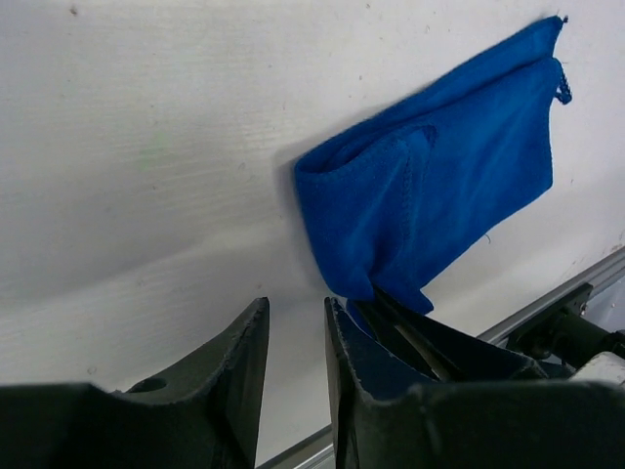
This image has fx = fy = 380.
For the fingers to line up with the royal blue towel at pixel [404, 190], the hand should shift 2.3 in right.
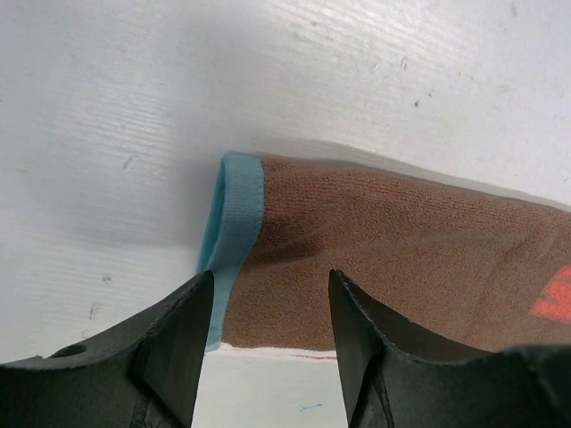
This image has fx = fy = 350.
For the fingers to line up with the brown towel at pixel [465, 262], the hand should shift 4.0 in right.
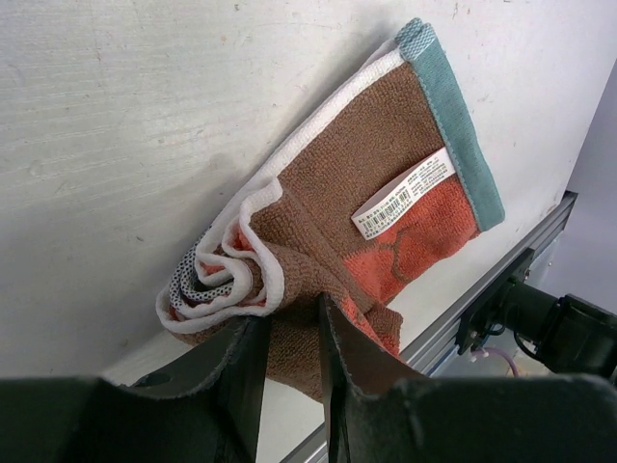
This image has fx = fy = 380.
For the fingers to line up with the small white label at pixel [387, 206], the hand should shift 1.7 in right.
